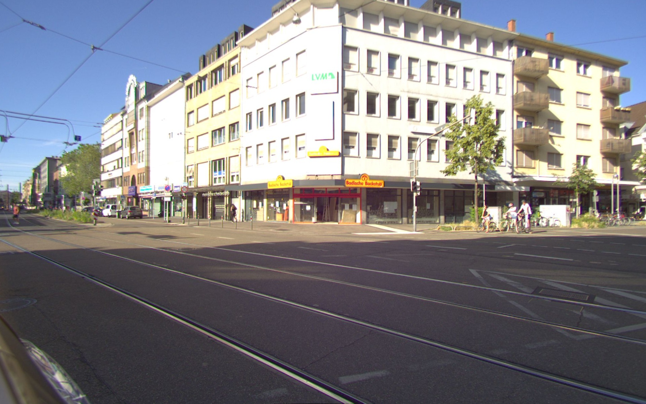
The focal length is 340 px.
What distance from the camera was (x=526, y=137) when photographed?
29135 millimetres

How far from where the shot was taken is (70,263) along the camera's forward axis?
8.73 meters

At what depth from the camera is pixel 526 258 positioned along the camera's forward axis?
32.5 ft

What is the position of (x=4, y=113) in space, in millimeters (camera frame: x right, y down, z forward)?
(-18508, -4993, 19827)

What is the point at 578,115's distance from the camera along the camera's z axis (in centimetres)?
3302

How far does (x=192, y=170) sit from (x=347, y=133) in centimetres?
2274

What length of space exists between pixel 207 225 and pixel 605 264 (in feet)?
87.7

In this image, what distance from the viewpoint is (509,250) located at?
37.9ft

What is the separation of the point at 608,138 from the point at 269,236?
37555mm

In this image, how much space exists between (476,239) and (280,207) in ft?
64.5

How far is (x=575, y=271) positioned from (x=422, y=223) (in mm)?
19632

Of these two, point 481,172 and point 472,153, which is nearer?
point 472,153

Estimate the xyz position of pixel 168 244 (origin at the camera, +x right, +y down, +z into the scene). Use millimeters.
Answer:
(-5826, 1653, 13112)

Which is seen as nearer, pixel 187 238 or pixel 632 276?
pixel 632 276

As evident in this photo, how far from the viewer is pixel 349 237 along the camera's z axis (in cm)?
1712

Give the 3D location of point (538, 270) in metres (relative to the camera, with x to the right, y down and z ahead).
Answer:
(5.13, 1.59, 7.83)

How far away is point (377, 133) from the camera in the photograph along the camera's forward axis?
2523 centimetres

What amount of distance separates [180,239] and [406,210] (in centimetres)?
1709

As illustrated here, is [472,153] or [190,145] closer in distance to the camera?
[472,153]

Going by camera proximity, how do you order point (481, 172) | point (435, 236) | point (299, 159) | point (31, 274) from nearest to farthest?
point (31, 274) < point (435, 236) < point (299, 159) < point (481, 172)

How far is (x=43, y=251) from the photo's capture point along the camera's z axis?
10730 millimetres

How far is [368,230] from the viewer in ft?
71.1

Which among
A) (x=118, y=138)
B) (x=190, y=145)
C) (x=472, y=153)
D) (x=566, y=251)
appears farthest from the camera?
(x=118, y=138)
